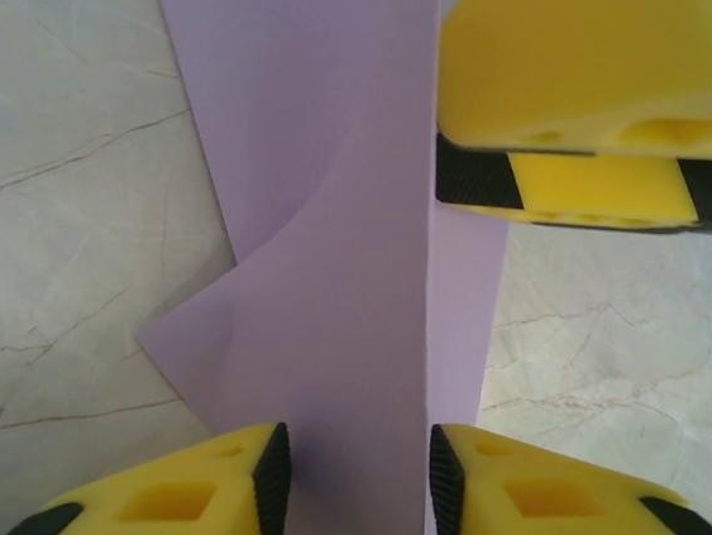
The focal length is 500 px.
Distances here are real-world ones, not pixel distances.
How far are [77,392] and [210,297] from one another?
0.096 ft

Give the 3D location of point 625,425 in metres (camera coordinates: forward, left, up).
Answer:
(0.179, -0.097, -0.057)

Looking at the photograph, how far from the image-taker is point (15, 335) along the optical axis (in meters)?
0.084

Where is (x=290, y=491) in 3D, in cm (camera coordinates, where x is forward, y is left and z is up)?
(9.8, 1.3, -4.4)

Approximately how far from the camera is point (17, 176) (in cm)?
9.0

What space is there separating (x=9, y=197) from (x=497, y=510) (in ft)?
0.310

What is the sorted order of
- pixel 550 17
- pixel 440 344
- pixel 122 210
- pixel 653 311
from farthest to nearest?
pixel 653 311 → pixel 440 344 → pixel 122 210 → pixel 550 17

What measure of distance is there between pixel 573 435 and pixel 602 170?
9.1 centimetres

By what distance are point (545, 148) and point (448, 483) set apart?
0.053m

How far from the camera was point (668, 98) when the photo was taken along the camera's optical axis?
1.94 inches

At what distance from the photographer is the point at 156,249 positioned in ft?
0.331

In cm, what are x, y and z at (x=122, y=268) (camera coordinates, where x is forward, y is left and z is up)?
(9.6, 4.6, 0.0)

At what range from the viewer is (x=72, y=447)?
0.085m

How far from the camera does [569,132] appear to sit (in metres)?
0.061

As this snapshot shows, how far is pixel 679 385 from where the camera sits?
208mm

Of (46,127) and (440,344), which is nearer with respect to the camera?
(46,127)

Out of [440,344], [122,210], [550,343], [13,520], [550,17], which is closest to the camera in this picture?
[550,17]

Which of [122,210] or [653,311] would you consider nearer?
[122,210]

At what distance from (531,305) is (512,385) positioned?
1.14 inches

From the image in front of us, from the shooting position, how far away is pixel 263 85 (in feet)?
0.395

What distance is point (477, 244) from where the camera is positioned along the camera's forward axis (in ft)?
0.508

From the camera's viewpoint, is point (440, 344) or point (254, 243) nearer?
point (254, 243)

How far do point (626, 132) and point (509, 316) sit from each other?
10.2 centimetres
